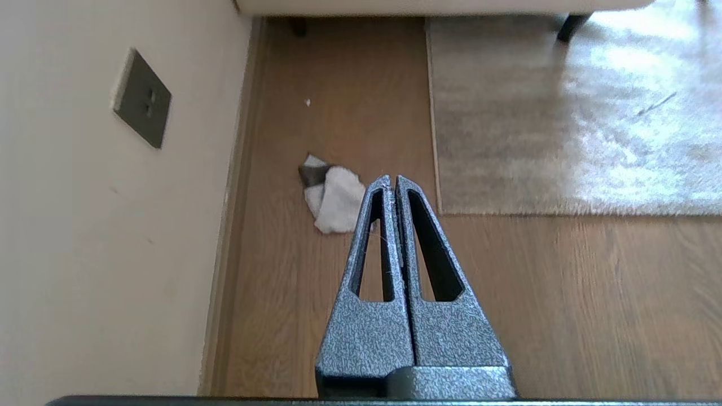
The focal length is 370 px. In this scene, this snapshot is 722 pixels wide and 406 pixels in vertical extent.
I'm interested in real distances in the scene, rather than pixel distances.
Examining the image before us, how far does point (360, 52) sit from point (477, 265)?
57.1cm

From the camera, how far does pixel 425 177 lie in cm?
77.9

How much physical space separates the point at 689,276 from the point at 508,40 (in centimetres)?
63.2

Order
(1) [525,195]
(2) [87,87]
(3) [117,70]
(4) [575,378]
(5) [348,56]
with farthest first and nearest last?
(5) [348,56] → (1) [525,195] → (4) [575,378] → (3) [117,70] → (2) [87,87]

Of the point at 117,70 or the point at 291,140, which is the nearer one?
the point at 117,70

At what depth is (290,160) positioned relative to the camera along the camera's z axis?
801mm

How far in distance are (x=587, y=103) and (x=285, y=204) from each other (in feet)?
2.334

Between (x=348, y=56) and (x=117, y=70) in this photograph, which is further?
(x=348, y=56)

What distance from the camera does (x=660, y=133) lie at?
797mm

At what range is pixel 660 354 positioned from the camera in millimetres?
656

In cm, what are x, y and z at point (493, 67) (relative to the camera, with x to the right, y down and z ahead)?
(31.4, -33.9, 86.1)

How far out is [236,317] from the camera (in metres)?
0.691

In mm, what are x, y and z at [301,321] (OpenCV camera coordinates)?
(-111, 207, 690)

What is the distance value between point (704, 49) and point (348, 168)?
2.958ft

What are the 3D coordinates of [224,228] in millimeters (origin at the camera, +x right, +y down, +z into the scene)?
(-250, 31, 674)

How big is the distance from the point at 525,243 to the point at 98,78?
2.366 ft

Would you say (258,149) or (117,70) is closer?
(117,70)

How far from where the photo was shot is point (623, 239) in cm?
72.9

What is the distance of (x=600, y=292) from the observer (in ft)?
2.284

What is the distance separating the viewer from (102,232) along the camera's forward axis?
1.196 ft

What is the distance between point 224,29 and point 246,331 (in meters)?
0.562

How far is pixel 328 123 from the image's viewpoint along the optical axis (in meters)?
0.829

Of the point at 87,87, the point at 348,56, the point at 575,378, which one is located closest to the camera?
the point at 87,87
